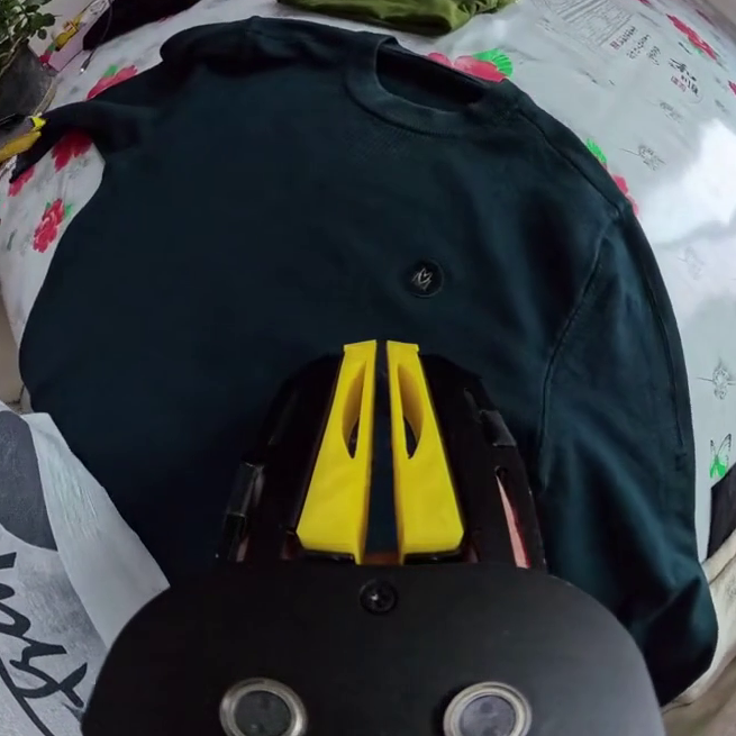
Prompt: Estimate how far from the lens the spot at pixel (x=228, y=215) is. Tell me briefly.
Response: Somewhere near 228 mm.

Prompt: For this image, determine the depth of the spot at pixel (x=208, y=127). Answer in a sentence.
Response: It's 230 mm away.

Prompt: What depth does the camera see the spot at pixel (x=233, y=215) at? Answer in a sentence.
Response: I'd estimate 228 mm.

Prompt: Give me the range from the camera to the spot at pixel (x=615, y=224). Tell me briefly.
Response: Depth: 194 mm.

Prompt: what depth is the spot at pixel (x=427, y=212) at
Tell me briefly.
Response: Maybe 216 mm.

